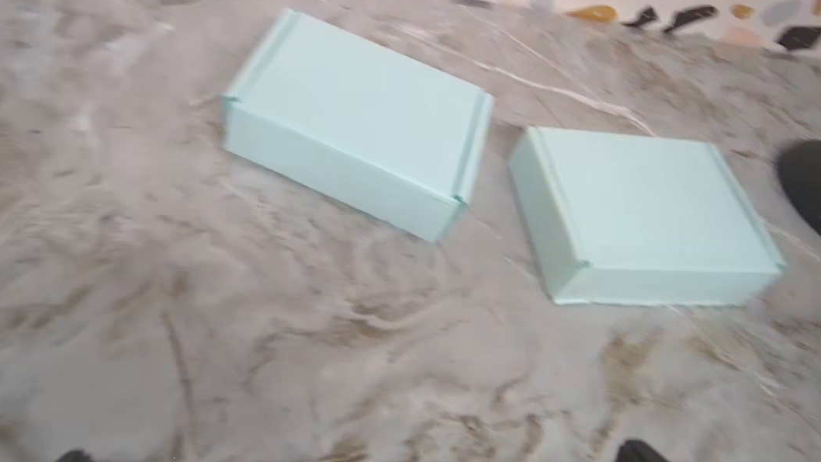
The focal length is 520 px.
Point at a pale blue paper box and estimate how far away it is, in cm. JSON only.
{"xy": [344, 115], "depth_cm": 32.8}
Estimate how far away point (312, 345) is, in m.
0.287
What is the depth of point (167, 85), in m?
0.366
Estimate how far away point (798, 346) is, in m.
0.358
